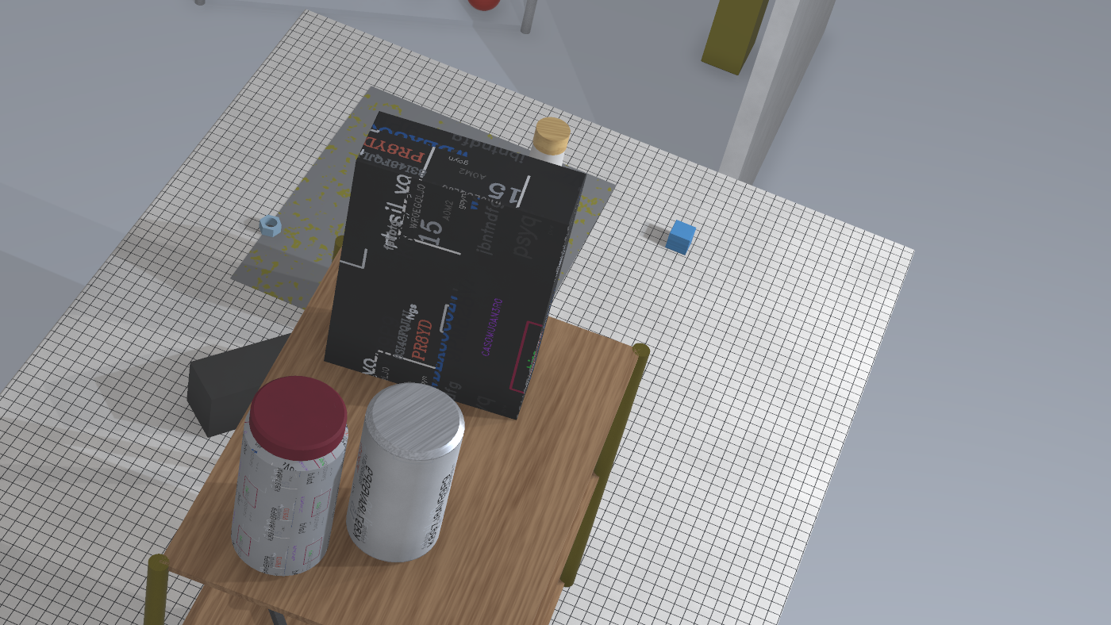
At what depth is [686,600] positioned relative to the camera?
72.95 inches

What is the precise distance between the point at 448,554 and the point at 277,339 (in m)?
0.503

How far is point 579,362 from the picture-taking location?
159.9cm

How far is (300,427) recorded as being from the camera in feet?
4.340

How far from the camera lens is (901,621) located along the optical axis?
3044mm

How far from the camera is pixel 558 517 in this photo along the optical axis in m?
1.493

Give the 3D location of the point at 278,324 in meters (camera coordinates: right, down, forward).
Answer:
(-0.264, 0.011, 1.984)

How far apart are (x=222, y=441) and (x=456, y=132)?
496 millimetres

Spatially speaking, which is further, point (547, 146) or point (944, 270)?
point (944, 270)

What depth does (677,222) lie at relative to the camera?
215.0cm

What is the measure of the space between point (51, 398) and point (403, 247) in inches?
22.15

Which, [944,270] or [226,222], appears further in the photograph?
[944,270]

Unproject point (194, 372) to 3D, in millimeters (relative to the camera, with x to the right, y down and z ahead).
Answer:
(-322, 53, 1858)

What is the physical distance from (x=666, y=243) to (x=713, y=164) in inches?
59.92

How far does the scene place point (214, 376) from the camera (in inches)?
73.08

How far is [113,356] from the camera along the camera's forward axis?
191.9cm

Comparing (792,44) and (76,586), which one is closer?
(76,586)
